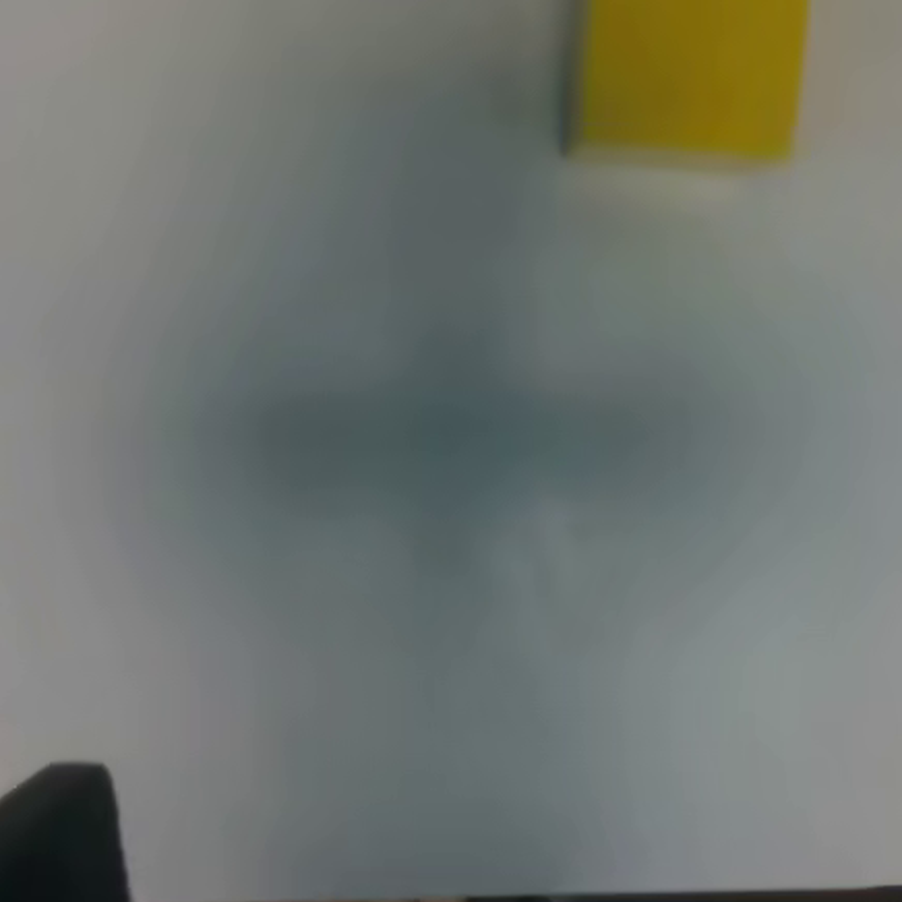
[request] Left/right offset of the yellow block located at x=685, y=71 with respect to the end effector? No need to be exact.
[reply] Roughly 2cm to the right for the yellow block located at x=685, y=71.
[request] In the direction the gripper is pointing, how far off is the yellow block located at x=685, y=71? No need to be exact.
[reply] 14cm in the pointing direction.
